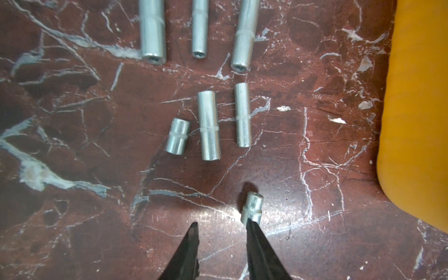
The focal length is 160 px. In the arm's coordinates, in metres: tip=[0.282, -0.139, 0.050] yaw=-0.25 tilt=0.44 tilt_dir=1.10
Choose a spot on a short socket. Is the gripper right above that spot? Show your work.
Short socket: pixel (252, 208)
Going straight down, the gripper lands at: (219, 201)
Offset right in the picture ≈ 0.026 m
Offset up in the picture ≈ -0.003 m
Picture right, in the arm's axes = (cos(yaw), sin(yaw)) = (cos(-0.25), sin(-0.25)) = (0.969, -0.247)
Picture up, in the arm's axes = (-sin(yaw), cos(yaw)) = (0.247, 0.969)
Move = offset right · picture right + offset up · picture up = 0.026 · (0.969, -0.247) + (-0.003) · (0.247, 0.969) = (0.024, -0.009) m
New position = tip + move = (0.282, -0.139) + (0.024, -0.009) = (0.306, -0.148) m
Distance to move = √(0.024² + (-0.009)²) = 0.026 m
Lined up (within 0.02 m)? 0.026 ≥ 0.02, so no
